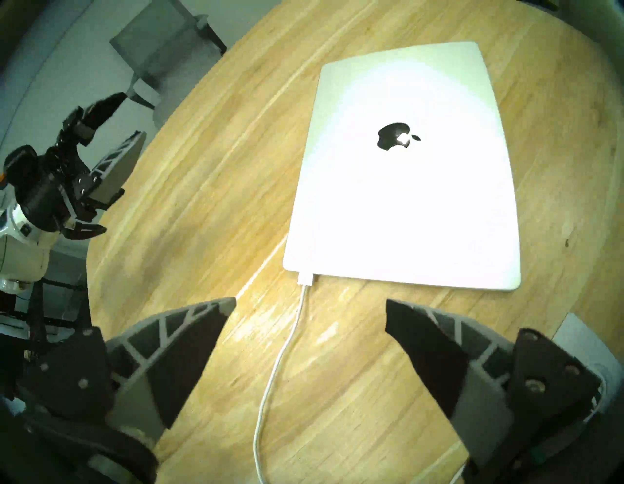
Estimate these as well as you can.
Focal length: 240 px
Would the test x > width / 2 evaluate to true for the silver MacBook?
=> yes
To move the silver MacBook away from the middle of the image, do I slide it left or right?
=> right
